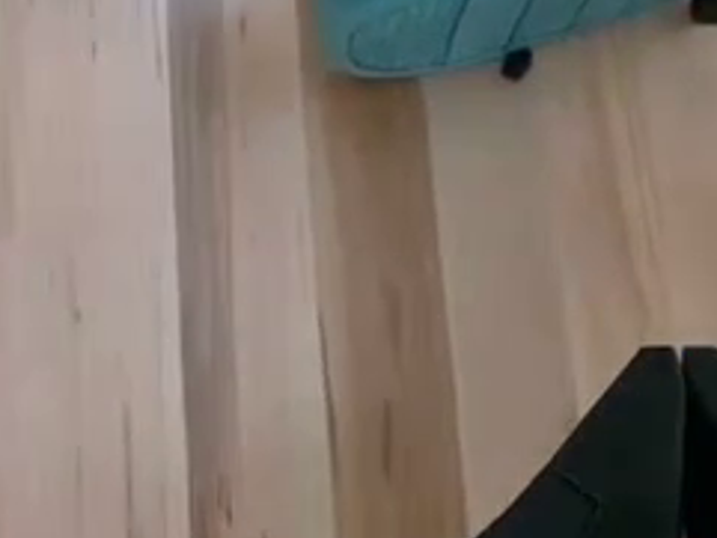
Input: How far does the spot at [13, 304] lie from the point of view of this shot in cm?
Output: 33.8 cm
Input: How far does the spot at [346, 378] lie from the point of view of this shot in cm?
Output: 34.1 cm
Input: How far does the spot at [400, 500] lie from the point of view of this shot in cm?
Output: 33.4 cm
Input: How far does the spot at [84, 120] lie from the point of view of this shot in cm?
Output: 35.2 cm
Input: How far does the spot at [480, 393] lie from the point of view of this shot in cm?
Output: 34.3 cm
